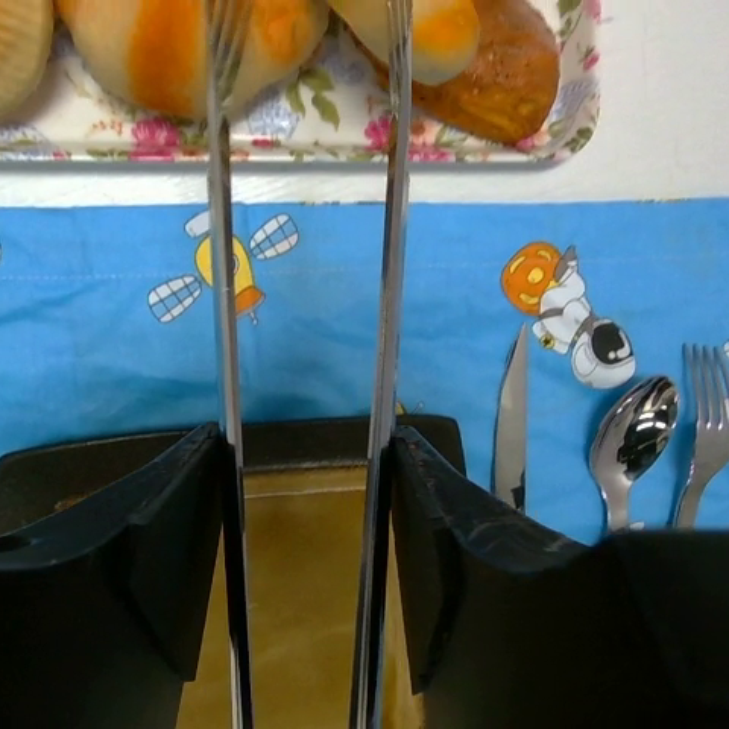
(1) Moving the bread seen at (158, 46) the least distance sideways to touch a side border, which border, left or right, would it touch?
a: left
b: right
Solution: a
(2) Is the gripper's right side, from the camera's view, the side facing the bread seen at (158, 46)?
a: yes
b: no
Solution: b
